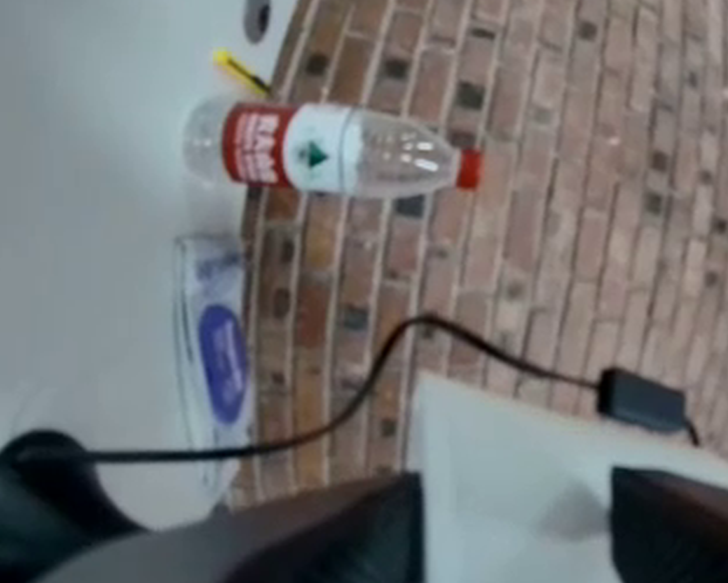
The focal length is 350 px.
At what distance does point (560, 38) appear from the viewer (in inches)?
17.24

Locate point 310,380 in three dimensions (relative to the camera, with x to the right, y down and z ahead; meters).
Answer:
(-0.084, 0.132, 0.554)

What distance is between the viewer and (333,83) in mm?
500

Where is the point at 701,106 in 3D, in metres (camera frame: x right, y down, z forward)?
(0.578, -0.368, 0.401)

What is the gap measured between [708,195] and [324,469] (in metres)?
0.845

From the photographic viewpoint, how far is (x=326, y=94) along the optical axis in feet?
1.649

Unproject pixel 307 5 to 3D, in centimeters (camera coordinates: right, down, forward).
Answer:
(-12.1, -43.0, 49.1)

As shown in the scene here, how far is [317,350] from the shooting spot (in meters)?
0.547

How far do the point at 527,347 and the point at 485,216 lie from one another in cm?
21.7

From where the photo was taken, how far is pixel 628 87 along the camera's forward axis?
16.81 inches

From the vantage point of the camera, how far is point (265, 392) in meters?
0.566

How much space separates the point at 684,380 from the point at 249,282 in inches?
30.84

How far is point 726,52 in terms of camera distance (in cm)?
37.1

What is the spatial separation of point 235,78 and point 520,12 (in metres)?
0.454

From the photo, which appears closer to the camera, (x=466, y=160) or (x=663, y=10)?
(x=466, y=160)

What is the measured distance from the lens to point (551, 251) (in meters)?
0.481

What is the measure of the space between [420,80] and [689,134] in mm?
489

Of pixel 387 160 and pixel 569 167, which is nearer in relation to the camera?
pixel 387 160

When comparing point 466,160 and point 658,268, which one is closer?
point 466,160

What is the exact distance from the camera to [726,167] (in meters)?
0.404

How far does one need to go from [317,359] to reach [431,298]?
0.635 ft
